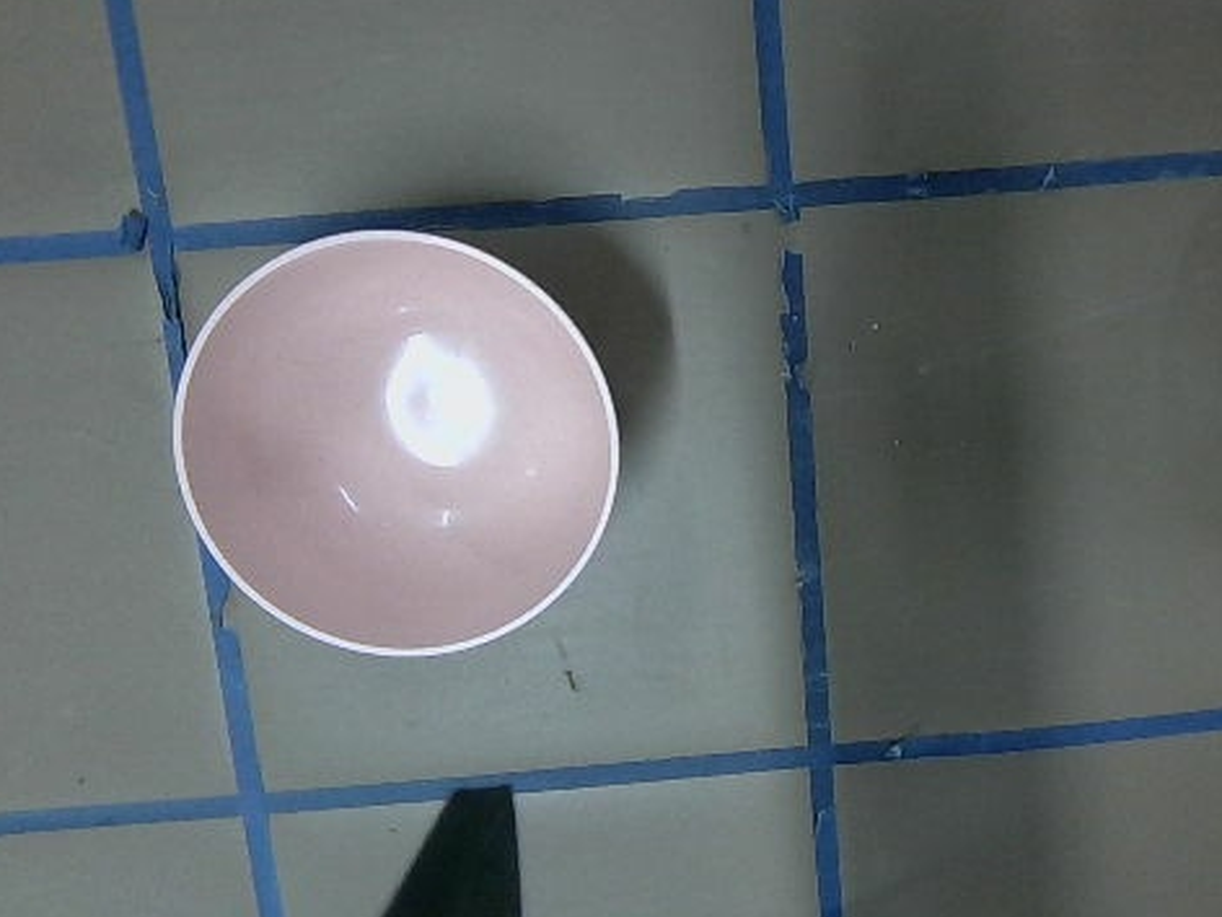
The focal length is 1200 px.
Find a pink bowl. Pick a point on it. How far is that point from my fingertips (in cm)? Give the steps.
Where the fingertips would meet: pixel (873, 812), depth ~ 16.0 cm
Pink bowl: pixel (397, 431), depth ~ 46.4 cm
Ahead = object depth - fingertip depth = 46.4 - 16.0 = 30.4 cm
Right of the fingertips ~ -16.2 cm
Down from the fingertips ~ -3.7 cm
Total distance = sqrt(ahead**2 + right**2 + down**2) = sqrt(30.4**2 + (-16.2)**2 + (-3.7)**2) = 34.6 cm
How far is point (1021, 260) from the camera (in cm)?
47.2
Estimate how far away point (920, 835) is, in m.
0.518
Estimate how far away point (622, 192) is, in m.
0.460
